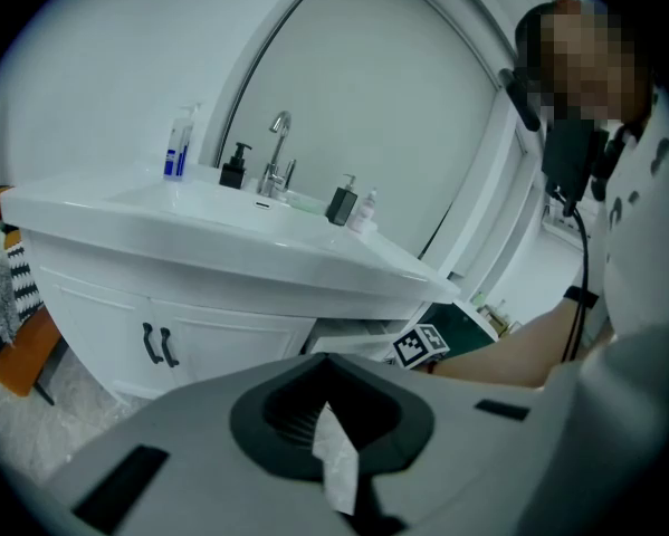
The range from the camera to the spot at (316, 185) is 80.4 centimetres.
In camera coordinates, the spot at (335, 296) has a depth of 29.8 centimetres.
Between the spot at (426, 183) and the spot at (335, 296), the distance is 113.9 centimetres.
In terms of distance to the camera, between the spot at (426, 183) and the spot at (317, 225) the larger belongs to the spot at (426, 183).
